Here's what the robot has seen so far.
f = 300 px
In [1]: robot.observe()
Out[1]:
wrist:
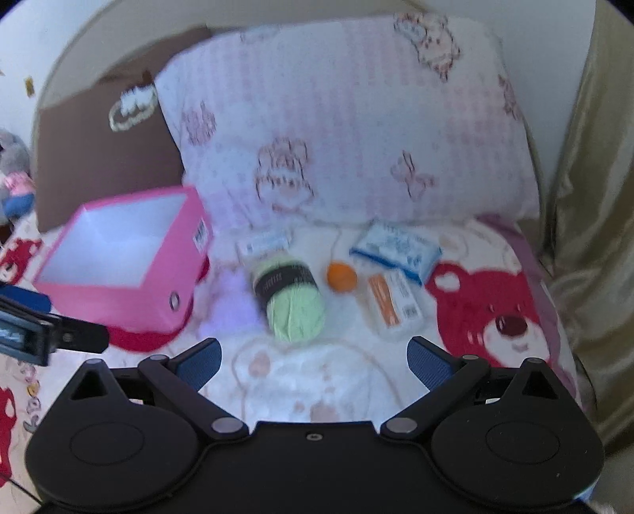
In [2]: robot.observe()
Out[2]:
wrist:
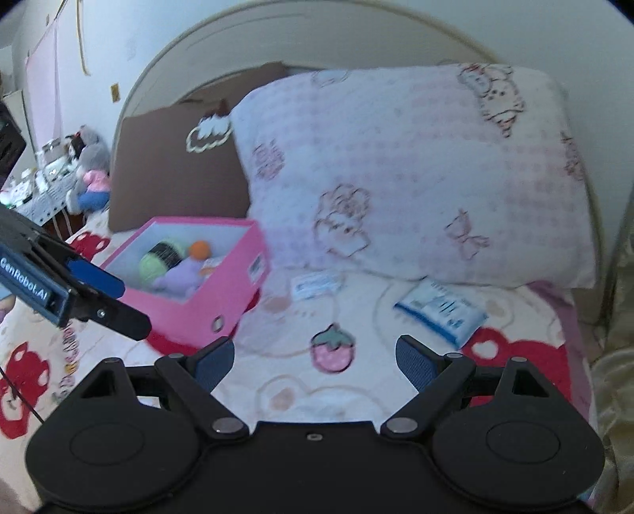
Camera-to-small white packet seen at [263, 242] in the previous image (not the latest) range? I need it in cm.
Looks like 45.7 centimeters.

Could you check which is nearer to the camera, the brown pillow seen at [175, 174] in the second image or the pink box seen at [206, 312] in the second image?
It looks like the pink box is nearer.

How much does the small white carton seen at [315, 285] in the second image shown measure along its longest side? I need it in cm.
Around 8.6 centimeters, longest side.

